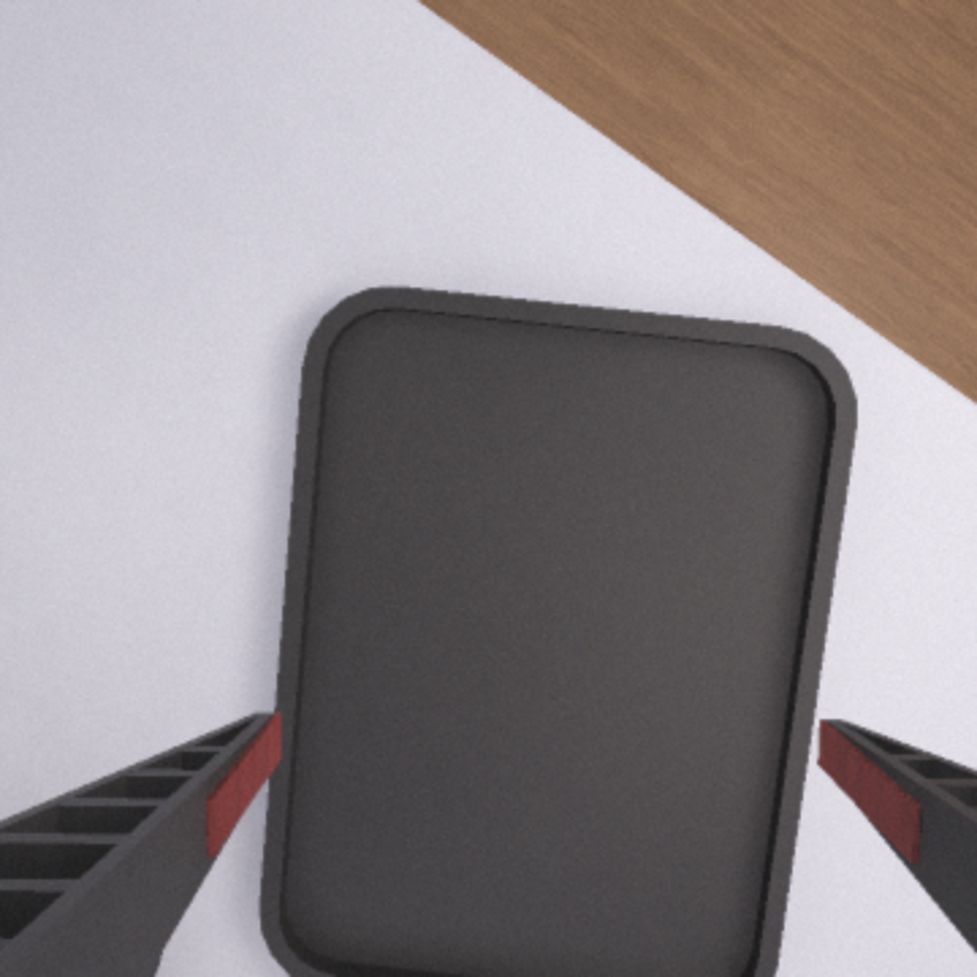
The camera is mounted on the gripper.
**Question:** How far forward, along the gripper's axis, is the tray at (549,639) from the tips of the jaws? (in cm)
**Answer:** About 17 centimetres.

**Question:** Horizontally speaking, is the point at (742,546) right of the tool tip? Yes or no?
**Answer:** Yes

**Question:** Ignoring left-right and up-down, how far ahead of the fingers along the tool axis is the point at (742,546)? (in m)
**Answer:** It's 0.17 metres.

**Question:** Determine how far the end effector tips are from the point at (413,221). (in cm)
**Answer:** About 22 centimetres straight-line.

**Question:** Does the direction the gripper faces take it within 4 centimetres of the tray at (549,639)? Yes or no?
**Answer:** Yes

